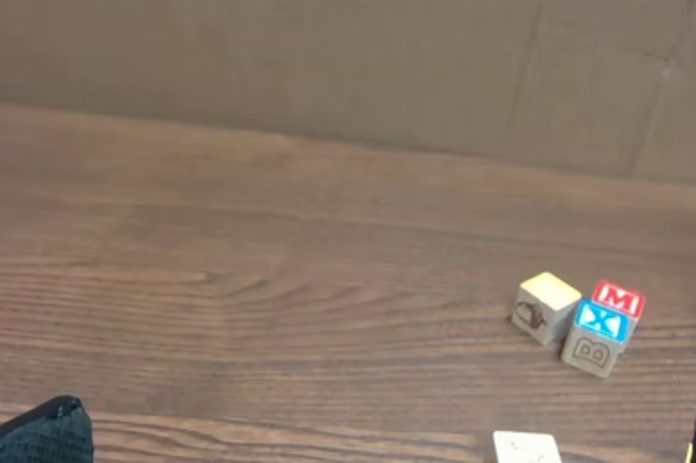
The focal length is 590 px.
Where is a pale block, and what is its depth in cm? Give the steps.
Position in the image: (549, 297)
Endpoints: (532, 336), (555, 278)
Size in pixels = sqrt((555 - 532)^2 + (336 - 278)^2) = 62 px
Physical size: about 4.1 cm
Depth = focal length * physical size / size in pixels = 590 * 4.1 / 62 = 39.0 cm
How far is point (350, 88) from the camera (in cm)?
59.8
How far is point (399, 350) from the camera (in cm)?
35.2
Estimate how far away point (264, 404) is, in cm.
30.2
